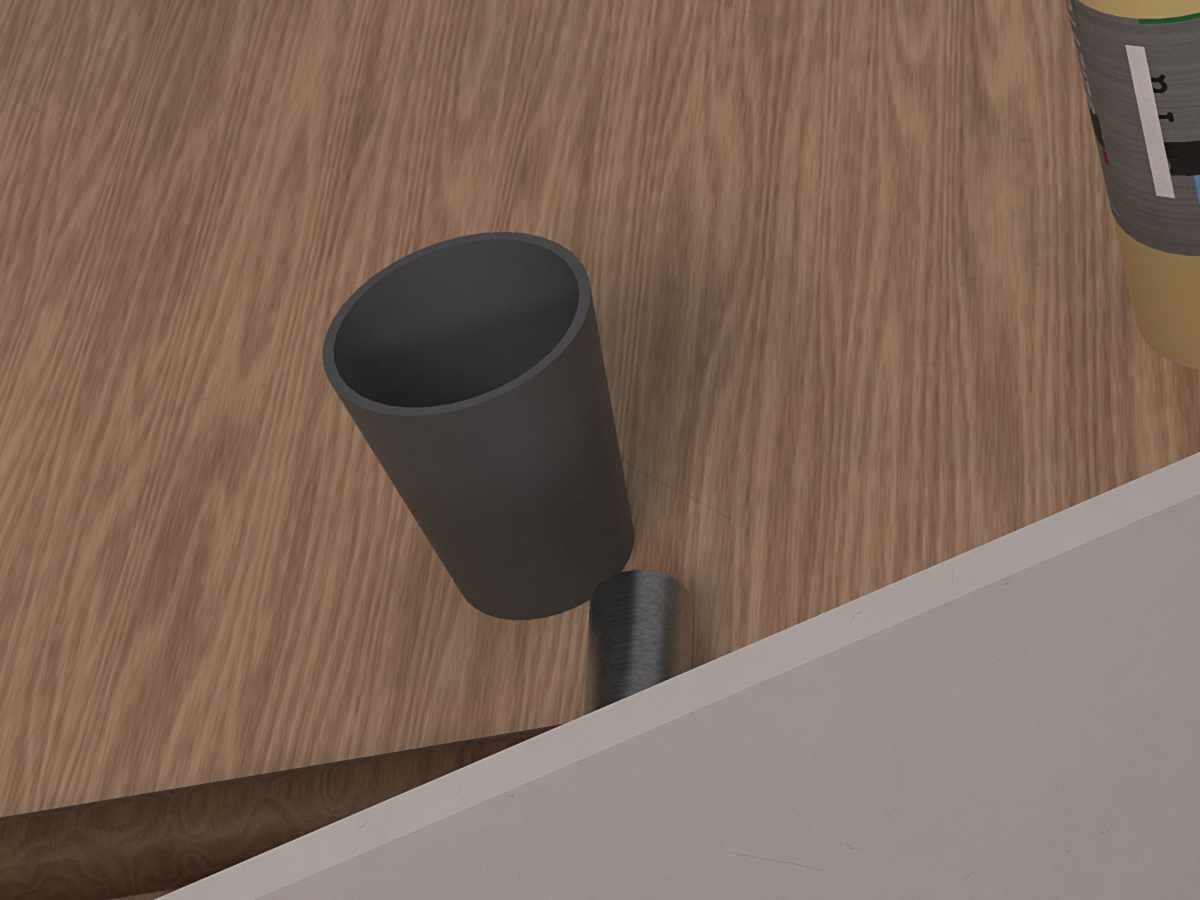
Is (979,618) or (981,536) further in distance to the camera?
(981,536)

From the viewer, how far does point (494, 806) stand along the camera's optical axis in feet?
2.27

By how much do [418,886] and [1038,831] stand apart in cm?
13.9

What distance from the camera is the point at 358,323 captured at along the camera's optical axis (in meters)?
0.89

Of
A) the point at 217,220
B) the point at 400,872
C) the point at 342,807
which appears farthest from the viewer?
the point at 217,220

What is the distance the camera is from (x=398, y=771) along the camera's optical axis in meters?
0.84

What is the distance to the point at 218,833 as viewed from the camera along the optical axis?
0.85 m

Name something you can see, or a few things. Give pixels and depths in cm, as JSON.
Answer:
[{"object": "cup", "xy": [504, 451], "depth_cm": 85.9}]

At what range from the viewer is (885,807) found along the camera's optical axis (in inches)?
28.49

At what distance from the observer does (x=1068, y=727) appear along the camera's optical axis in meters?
0.73

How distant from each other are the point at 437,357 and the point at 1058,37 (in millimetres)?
243

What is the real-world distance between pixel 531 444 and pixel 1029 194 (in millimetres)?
201

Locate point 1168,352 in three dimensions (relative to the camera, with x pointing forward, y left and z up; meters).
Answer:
(0.914, -0.151, 0.026)

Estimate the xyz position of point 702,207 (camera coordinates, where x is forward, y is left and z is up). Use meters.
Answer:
(1.023, -0.030, 0.072)

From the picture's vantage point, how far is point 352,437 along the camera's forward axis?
3.233 ft

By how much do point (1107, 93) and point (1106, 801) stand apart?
0.20 meters

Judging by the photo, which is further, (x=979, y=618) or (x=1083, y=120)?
(x=1083, y=120)

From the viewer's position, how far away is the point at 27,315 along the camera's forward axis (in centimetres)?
107.5
